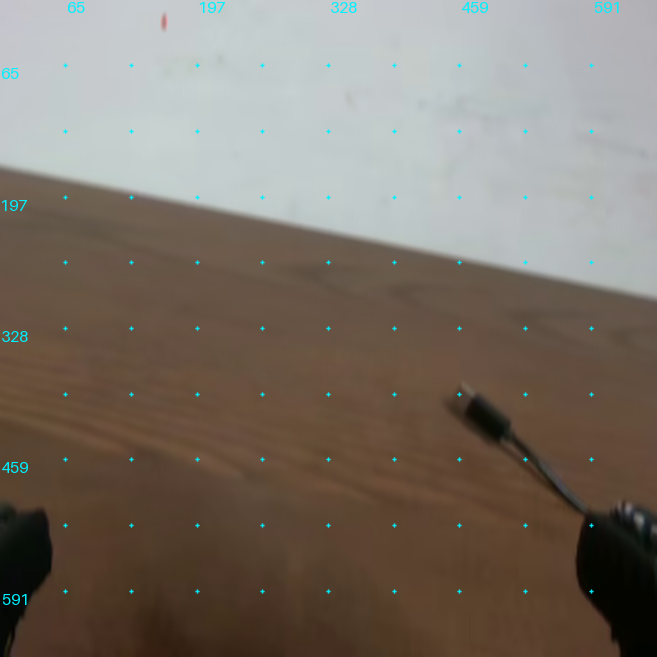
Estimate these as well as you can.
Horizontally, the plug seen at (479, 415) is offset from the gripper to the right.
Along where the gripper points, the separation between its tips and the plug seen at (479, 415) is 252 mm.
